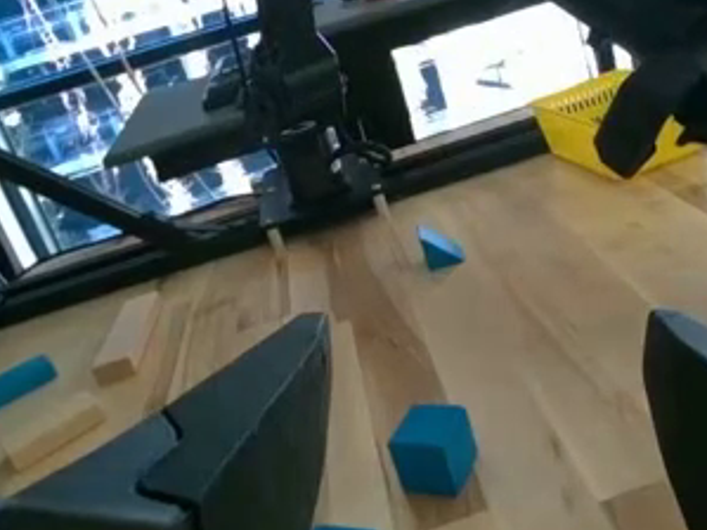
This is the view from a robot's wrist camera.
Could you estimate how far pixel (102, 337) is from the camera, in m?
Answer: 0.675
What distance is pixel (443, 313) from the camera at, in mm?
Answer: 526
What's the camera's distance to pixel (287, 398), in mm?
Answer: 84
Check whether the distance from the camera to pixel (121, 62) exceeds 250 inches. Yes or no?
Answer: no
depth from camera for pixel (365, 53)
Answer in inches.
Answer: 47.3
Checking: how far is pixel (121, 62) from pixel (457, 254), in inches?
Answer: 117.6
